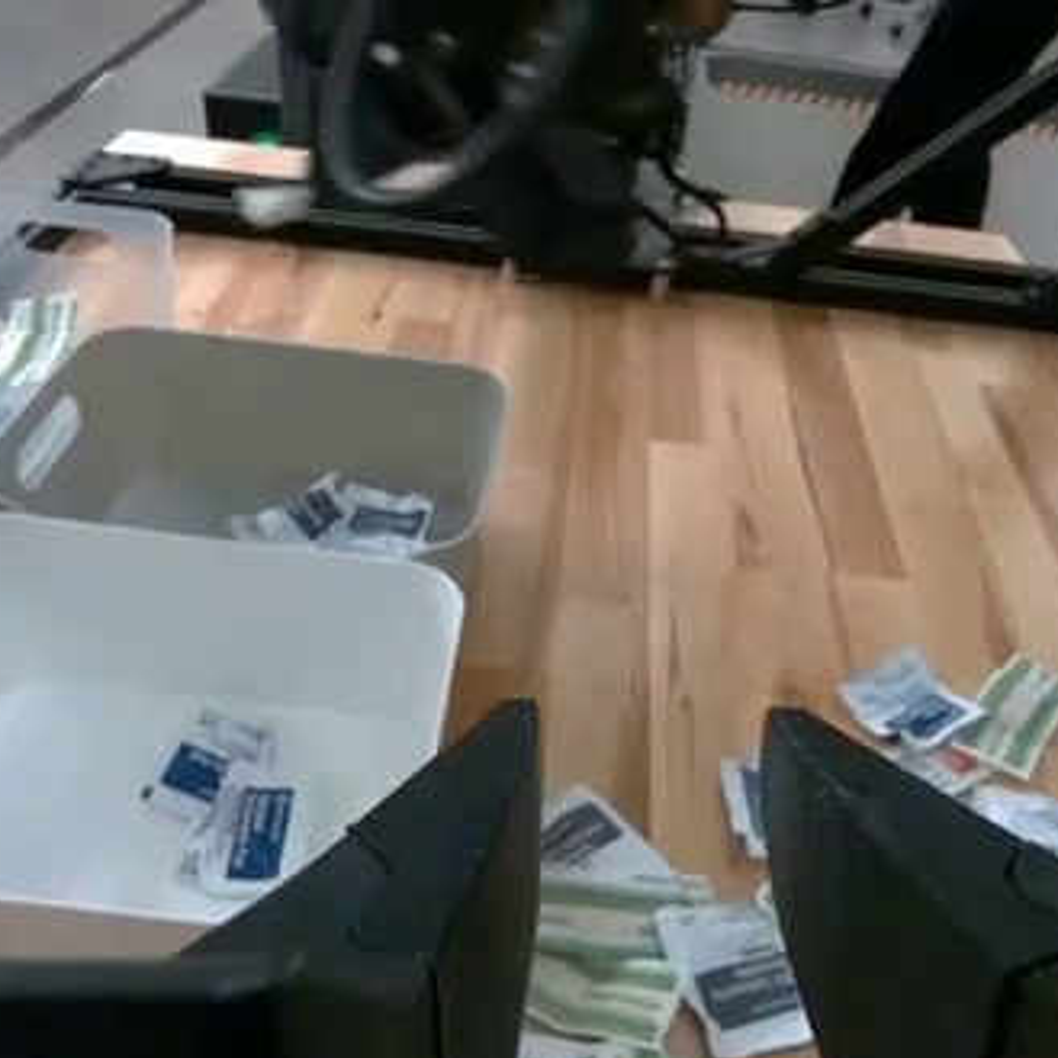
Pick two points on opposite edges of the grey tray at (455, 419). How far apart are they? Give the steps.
Physical size ≈ 20.2 cm
Edge pixels: (20, 411), (492, 472)
Size in the image = √((492 − 20)² + (472 − 411)²) = 476 px
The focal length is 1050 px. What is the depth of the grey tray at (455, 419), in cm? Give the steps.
Distance from the camera = focal length × physical size ÷ size in the image = 1050 × 20.2 ÷ 476 = 44.6 cm
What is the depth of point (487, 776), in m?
0.086
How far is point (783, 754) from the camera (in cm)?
9.8
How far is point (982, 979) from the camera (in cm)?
6.2
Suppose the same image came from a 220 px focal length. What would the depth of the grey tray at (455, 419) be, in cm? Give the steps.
Distance from the camera = focal length × physical size ÷ size in the image = 220 × 20.2 ÷ 476 = 9.3 cm
